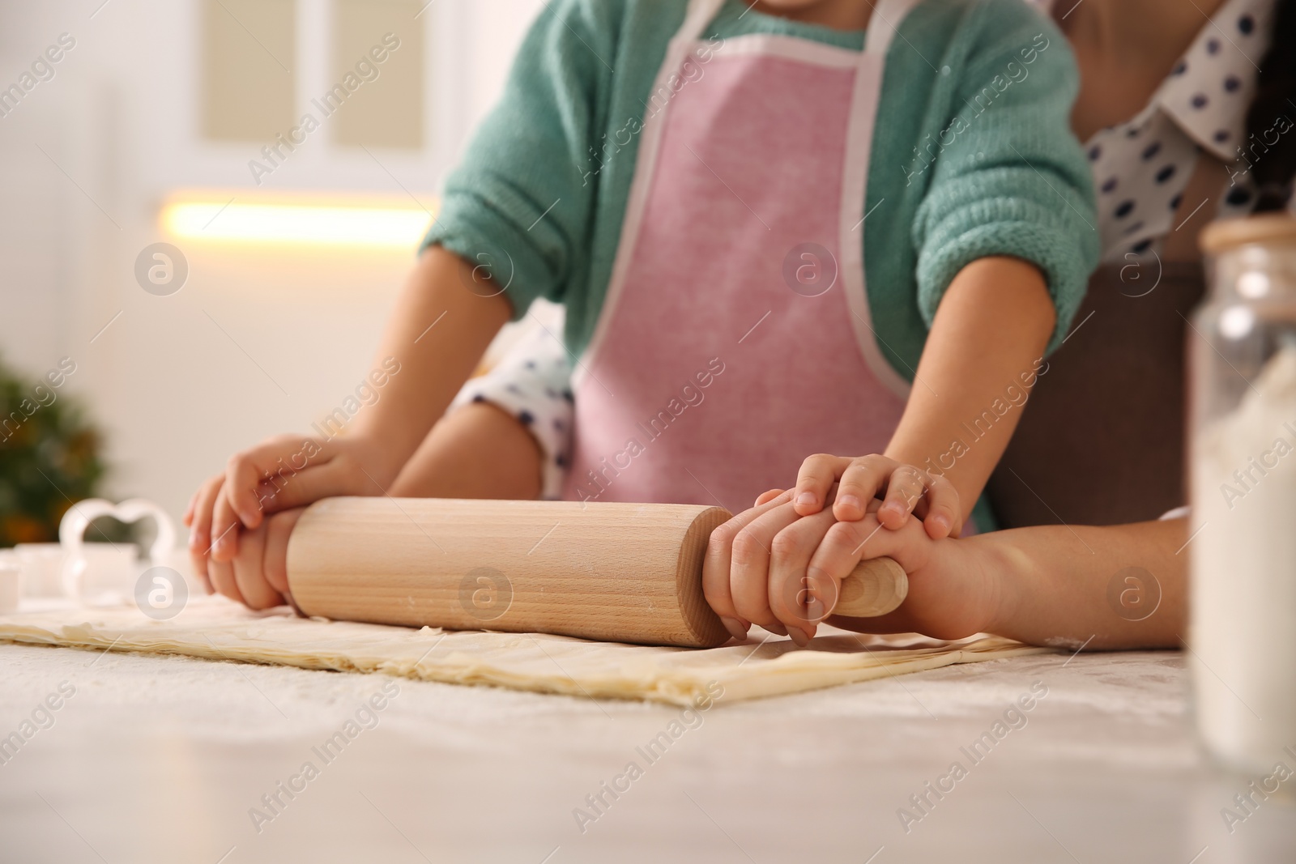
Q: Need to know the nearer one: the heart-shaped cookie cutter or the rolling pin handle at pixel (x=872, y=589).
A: Looks like the rolling pin handle.
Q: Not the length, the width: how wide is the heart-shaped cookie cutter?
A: That'd be about 6.2 cm.
